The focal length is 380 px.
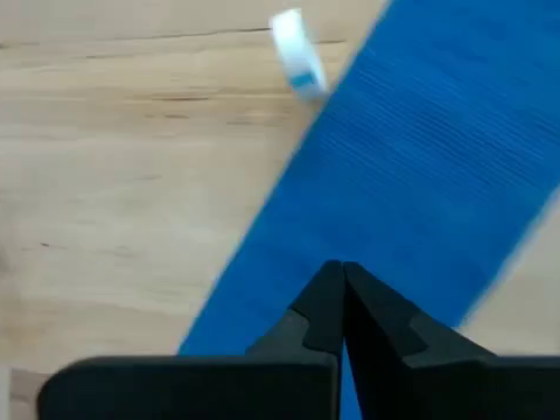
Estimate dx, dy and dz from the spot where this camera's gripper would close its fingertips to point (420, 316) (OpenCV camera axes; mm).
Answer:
(8, 1, -39)

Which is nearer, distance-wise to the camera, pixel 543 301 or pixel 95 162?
pixel 543 301

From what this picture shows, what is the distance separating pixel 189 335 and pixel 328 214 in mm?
94

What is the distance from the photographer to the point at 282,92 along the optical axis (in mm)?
174

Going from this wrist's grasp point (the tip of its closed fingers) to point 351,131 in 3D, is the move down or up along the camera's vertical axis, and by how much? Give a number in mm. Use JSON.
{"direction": "up", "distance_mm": 53}

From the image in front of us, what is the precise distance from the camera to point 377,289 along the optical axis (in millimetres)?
84

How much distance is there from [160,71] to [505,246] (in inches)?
7.05

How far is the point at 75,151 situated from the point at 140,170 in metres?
0.043

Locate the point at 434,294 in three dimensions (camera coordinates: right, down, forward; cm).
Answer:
(6.5, 3.6, 15.4)

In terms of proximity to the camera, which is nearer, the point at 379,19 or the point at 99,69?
the point at 379,19

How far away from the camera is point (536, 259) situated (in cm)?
14.1

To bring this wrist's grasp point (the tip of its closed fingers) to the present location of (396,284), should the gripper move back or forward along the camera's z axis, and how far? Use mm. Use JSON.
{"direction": "forward", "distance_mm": 51}

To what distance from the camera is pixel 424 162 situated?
15.4cm

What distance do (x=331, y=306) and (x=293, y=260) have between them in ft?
0.324

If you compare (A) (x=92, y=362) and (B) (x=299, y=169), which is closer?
(A) (x=92, y=362)

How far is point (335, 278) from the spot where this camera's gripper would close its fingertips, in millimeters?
18

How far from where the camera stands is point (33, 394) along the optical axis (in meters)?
0.225

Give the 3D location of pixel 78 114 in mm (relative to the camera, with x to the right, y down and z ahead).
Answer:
(-108, -51, 211)

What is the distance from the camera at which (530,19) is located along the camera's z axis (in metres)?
0.140

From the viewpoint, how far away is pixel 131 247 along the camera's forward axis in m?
0.202

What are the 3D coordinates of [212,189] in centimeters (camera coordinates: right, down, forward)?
(-3.2, -1.0, 18.6)

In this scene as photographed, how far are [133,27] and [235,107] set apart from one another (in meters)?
0.072

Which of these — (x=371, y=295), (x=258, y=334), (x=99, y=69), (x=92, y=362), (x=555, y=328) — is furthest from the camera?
(x=99, y=69)

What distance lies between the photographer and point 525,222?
0.142 metres

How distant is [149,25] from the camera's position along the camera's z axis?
19.5 cm

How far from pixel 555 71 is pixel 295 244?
0.413ft

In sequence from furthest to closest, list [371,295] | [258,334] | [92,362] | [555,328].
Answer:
[258,334]
[555,328]
[371,295]
[92,362]
